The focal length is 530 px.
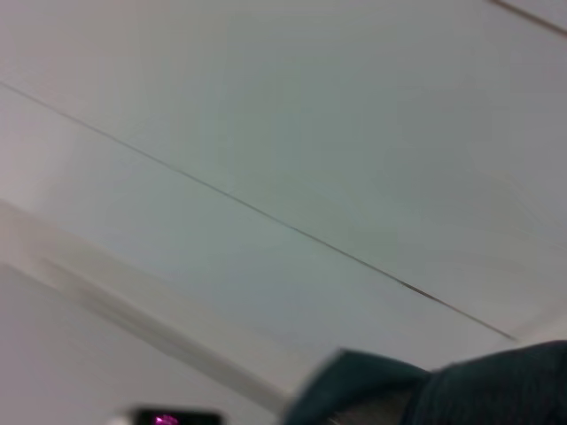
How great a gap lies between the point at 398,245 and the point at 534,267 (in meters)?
0.14

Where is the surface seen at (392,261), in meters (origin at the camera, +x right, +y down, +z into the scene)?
(0.121, 0.055, 0.628)

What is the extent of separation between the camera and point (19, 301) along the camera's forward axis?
1411mm

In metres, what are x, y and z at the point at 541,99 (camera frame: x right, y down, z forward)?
(0.186, -0.085, 0.399)

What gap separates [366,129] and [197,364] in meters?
1.03

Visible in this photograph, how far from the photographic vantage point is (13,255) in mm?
1357

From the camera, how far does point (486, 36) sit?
1.242 ft

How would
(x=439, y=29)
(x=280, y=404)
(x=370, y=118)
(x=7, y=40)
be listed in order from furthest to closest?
(x=280, y=404) → (x=7, y=40) → (x=370, y=118) → (x=439, y=29)

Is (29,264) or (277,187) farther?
(29,264)

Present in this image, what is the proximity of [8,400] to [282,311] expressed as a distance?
900 mm

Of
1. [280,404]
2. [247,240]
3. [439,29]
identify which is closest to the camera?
[439,29]

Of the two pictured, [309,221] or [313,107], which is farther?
[309,221]

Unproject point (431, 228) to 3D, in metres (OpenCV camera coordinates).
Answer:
(0.148, 0.015, 0.557)

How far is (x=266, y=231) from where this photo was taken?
69.4 cm

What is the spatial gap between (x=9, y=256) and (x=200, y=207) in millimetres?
893

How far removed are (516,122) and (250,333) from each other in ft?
2.29

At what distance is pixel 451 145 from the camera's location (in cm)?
46.4

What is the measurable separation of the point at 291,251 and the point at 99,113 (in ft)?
0.95

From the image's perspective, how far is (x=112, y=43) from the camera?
1.764 ft

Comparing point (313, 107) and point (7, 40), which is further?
point (7, 40)

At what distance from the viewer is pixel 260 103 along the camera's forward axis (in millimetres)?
516

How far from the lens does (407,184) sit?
522mm

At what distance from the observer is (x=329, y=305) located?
0.78 meters
